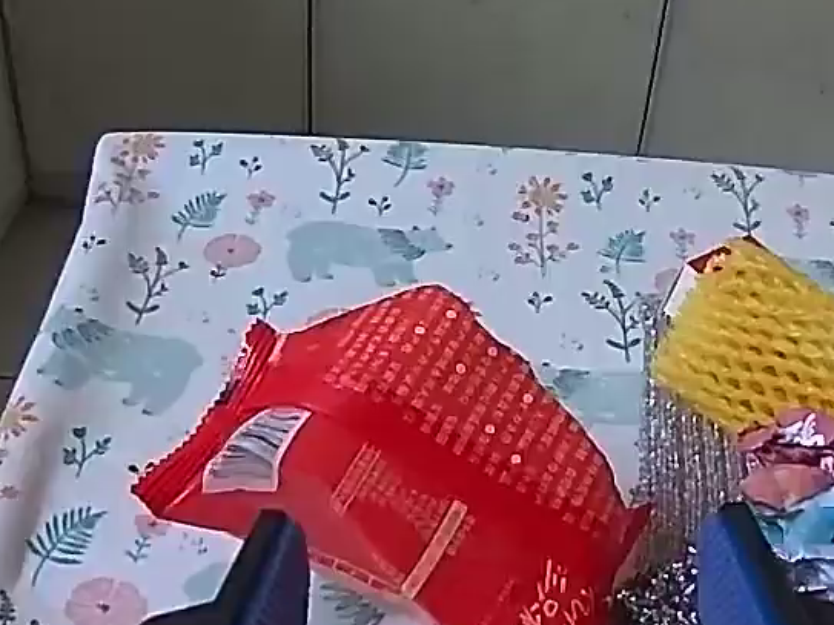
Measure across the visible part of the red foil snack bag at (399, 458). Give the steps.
True size: about 11.4 cm
Opposite edges: (235, 364), (613, 582)
Size in the image = sqrt((613 - 235)^2 + (582 - 364)^2) = 436 px
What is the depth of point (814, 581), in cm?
22.1
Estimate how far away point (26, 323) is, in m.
0.99
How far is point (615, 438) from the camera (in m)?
0.31
